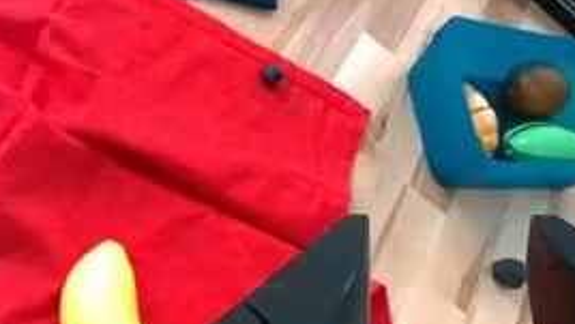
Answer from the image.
Which is closer to the camera if you compare the spot at pixel (142, 224) and the spot at pixel (393, 280)? Answer in a sentence.

The nearer to the camera, of the spot at pixel (142, 224) and the spot at pixel (393, 280), is the spot at pixel (142, 224).

Which is closer to the camera if you compare the spot at pixel (106, 95) and the spot at pixel (417, 228)? Answer in a sentence.

The nearer to the camera, of the spot at pixel (106, 95) and the spot at pixel (417, 228), is the spot at pixel (106, 95).

Give me the direct distance from the spot at pixel (393, 280) to the spot at pixel (417, 228). Round it. Reply in plain English.

Straight-line distance, the spot at pixel (393, 280) to the spot at pixel (417, 228): 0.05 meters.

Say the depth of the spot at pixel (106, 9). Round it. Answer in a sentence.

The distance between the lens and the spot at pixel (106, 9) is 0.47 meters.

Using depth, how far is the spot at pixel (249, 159) from the spot at pixel (106, 9)? Round it. Answer in a sentence.

Taking depth into account, the spot at pixel (249, 159) and the spot at pixel (106, 9) are 0.14 meters apart.

How much distance separates the camera from the spot at pixel (249, 159)? Round it. Answer in a sentence.

The estimated depth of the spot at pixel (249, 159) from the camera is 0.46 meters.

